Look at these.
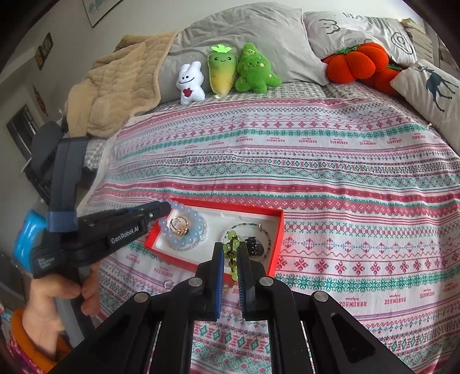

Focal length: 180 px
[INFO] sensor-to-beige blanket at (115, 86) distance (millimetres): 671
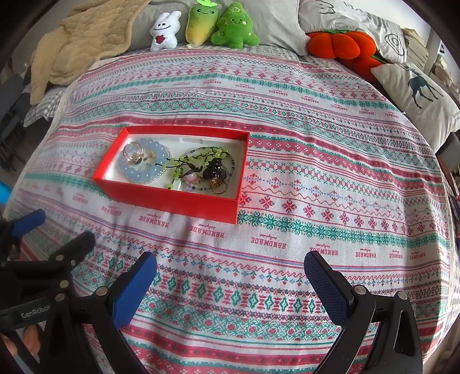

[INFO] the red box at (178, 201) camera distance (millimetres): 178
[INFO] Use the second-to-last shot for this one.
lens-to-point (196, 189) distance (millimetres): 347
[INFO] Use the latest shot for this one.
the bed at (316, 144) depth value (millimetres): 256
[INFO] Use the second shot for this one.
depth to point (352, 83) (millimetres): 282
